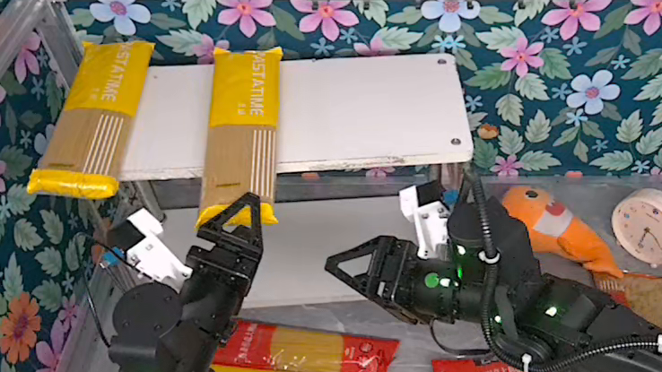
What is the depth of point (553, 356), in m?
0.570
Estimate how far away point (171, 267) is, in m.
0.655
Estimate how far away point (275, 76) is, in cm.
86.8
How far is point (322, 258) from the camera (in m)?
0.702
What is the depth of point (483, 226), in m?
0.545
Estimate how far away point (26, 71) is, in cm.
97.2
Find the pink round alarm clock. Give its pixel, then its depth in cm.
(650, 226), 106.5 cm
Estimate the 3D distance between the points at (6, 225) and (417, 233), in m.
0.634
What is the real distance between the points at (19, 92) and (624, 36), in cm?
91.7
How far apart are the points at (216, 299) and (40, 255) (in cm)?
52.8
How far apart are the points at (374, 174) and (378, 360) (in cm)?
42.9
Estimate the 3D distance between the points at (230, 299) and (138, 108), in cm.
33.0
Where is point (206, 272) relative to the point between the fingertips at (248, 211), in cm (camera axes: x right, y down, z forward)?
-2.2, 6.3, -7.8
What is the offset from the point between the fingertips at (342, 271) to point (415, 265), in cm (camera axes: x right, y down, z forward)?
8.1, -0.8, -6.4
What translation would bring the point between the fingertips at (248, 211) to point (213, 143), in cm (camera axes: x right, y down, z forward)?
-5.1, -8.2, 4.0
